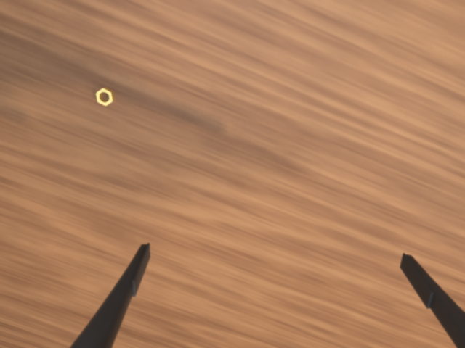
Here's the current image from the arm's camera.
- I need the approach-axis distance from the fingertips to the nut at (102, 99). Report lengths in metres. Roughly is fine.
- 0.11 metres.
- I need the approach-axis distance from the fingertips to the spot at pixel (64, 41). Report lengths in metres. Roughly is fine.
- 0.11 metres.
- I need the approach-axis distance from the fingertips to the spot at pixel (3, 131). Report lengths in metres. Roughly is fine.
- 0.11 metres.
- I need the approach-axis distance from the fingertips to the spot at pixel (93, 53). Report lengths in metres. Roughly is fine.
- 0.11 metres.
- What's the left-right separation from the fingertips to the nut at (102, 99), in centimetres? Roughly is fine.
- Left by 10 centimetres.
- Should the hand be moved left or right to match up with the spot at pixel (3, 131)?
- Left.
